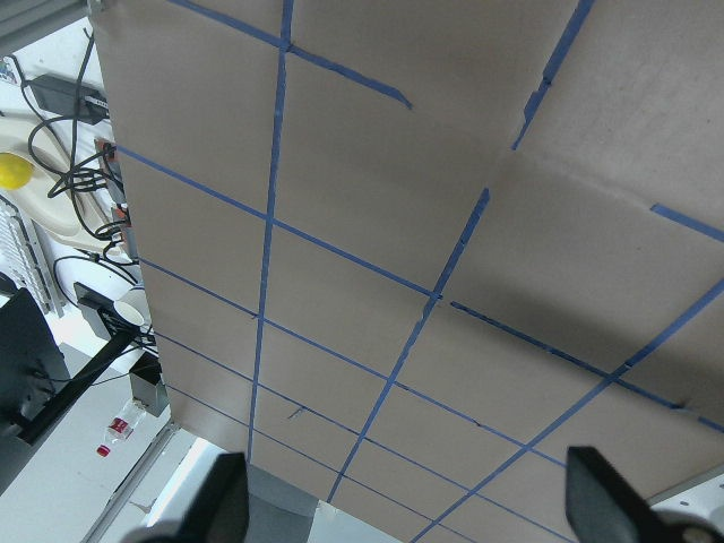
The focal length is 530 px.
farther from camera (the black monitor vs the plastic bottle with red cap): The plastic bottle with red cap.
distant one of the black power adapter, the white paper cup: The white paper cup.
